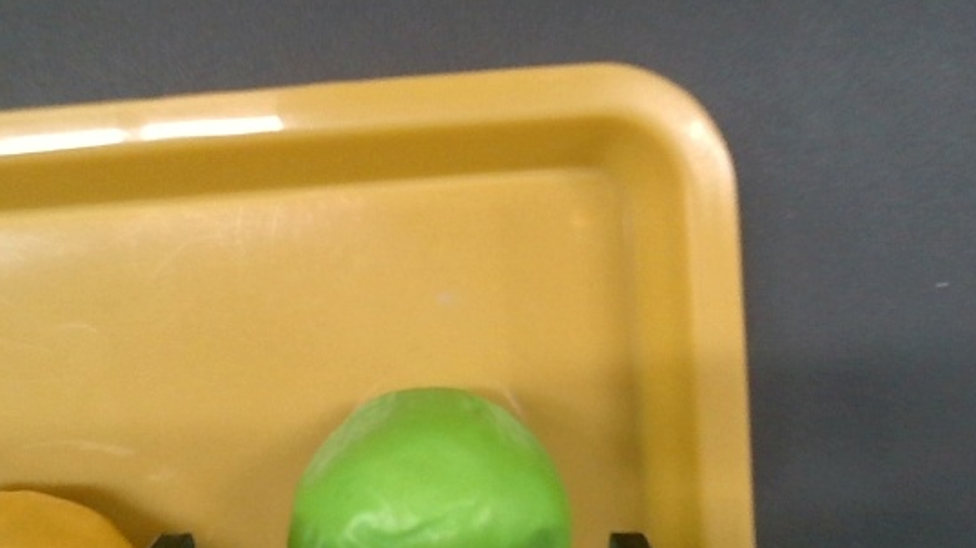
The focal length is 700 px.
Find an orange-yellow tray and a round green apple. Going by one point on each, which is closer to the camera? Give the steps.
Orange-yellow tray: at (122, 307), depth: about 21.9 cm
Round green apple: at (432, 527), depth: about 15.1 cm
Compare the depths: 15.1 < 21.9
Answer: round green apple
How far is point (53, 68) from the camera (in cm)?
21.8
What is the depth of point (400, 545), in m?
0.15
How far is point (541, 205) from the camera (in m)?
0.22
